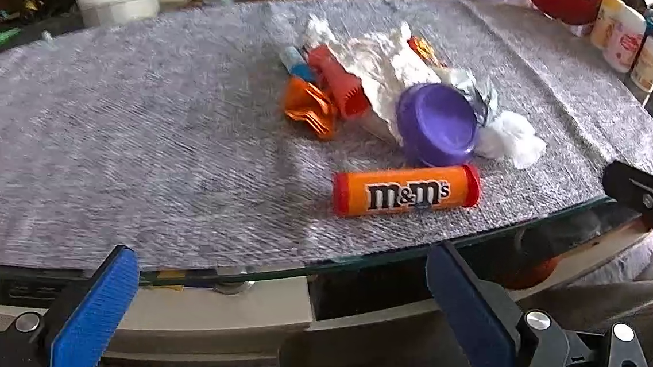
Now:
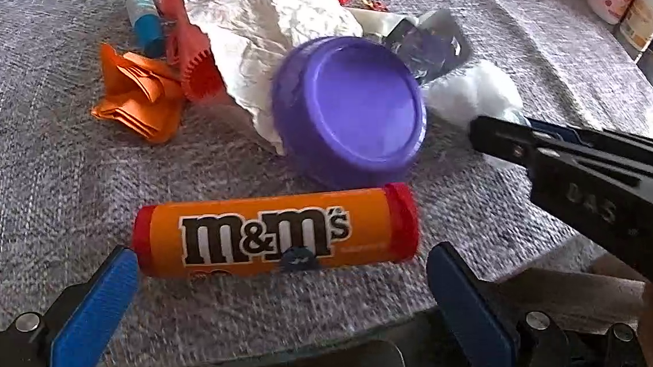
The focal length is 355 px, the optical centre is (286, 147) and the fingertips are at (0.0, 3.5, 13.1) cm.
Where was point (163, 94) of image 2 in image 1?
[330, 110]
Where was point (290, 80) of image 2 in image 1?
[406, 106]
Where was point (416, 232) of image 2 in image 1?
[478, 192]
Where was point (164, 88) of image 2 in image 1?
[330, 107]
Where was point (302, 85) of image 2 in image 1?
[414, 109]
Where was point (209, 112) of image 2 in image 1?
[354, 123]
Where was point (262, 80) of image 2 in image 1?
[389, 106]
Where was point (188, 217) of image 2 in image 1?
[370, 185]
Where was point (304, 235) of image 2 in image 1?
[428, 195]
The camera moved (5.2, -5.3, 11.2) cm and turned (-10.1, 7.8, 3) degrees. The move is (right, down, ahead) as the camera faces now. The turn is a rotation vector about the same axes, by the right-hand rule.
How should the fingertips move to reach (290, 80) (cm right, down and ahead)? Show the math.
Match in image 1: (406, 106)
Lens distortion: too large to triangulate
Depth by eye ≈ 14.4 cm
Right of the camera = (x - centre x) * depth / focal length = (290 - 286) * 14.4 / 355 = 0.2 cm
Down from the camera = (y - centre y) * depth / focal length = (80 - 147) * 14.4 / 355 = -2.7 cm
From the fingertips = (right, down, depth) - fingertips = (0.2, -2.7, 14.4) - (0.0, 3.5, 13.1) = (0.2, -6.2, 1.3) cm
Would the fingertips close on that exact spot? no
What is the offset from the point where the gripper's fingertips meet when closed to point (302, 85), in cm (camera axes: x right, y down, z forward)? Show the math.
Match in image 1: (414, 109)
Lens distortion: too large to triangulate
Depth by eye ≈ 14.0 cm
Right of the camera = (x - centre x) * depth / focal length = (302 - 286) * 14.0 / 355 = 0.6 cm
Down from the camera = (y - centre y) * depth / focal length = (85 - 147) * 14.0 / 355 = -2.4 cm
From the fingertips = (right, down, depth) - fingertips = (0.6, -2.4, 14.0) - (0.0, 3.5, 13.1) = (0.6, -5.9, 0.9) cm
Would the fingertips close on that exact spot? no
